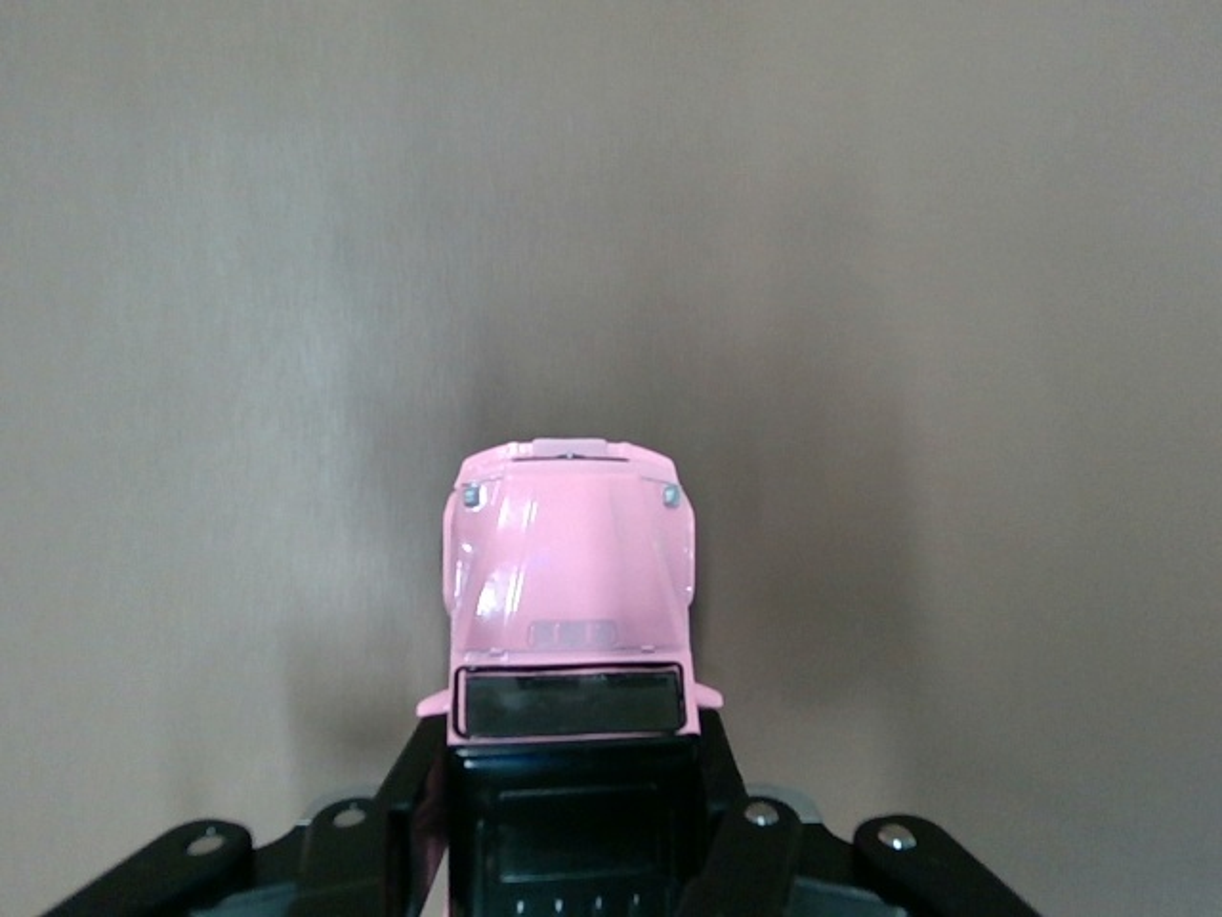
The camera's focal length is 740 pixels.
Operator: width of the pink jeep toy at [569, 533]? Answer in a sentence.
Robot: The real-world width of the pink jeep toy at [569, 533] is close to 50 mm.
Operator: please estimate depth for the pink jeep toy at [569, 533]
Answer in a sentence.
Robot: The camera is separated from the pink jeep toy at [569, 533] by 145 mm.
